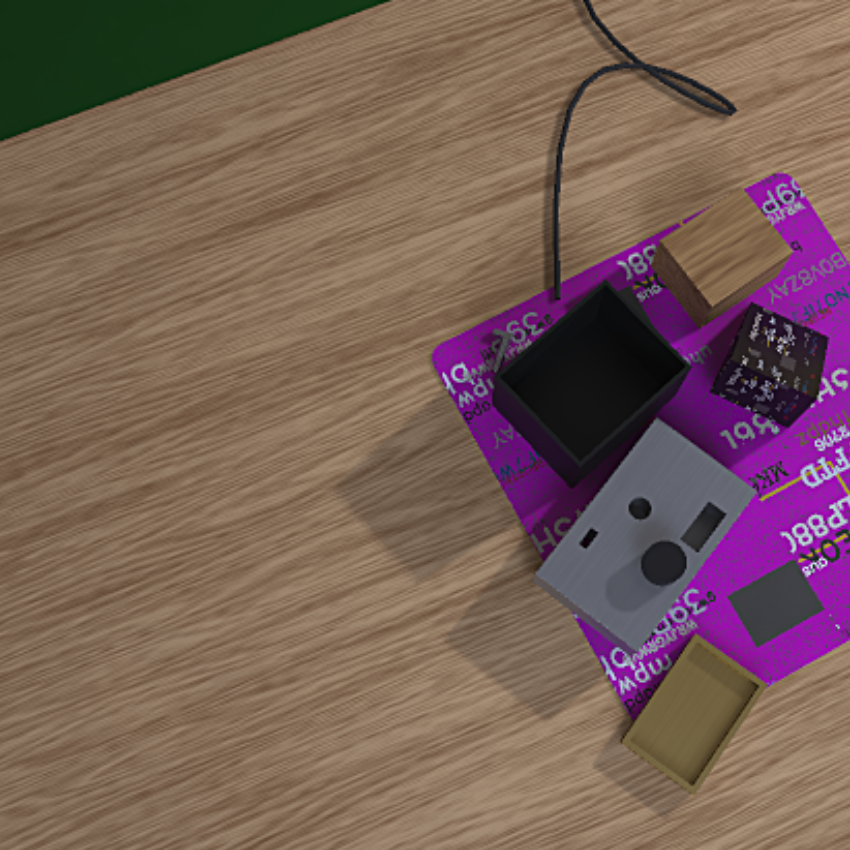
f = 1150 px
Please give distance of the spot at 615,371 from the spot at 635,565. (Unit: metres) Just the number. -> 0.162
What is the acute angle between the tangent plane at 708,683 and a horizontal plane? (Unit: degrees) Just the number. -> 0
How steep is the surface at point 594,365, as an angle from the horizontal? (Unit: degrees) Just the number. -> 0
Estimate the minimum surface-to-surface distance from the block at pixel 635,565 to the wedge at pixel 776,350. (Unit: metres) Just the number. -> 0.054
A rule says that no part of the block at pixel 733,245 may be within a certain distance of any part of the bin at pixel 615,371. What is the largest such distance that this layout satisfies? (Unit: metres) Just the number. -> 0.052
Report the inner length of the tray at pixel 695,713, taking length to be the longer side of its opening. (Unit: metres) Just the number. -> 0.087
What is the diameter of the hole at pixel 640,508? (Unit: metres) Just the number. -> 0.016
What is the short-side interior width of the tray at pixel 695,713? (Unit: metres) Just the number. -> 0.054
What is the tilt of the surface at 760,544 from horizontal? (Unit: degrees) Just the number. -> 0
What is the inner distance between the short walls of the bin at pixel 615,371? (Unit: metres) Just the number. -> 0.104
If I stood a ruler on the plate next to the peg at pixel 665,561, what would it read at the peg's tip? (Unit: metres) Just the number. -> 0.017
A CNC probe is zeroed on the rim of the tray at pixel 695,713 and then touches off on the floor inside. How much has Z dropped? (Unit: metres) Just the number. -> 0.008
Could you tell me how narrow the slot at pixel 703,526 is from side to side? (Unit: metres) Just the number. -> 0.016
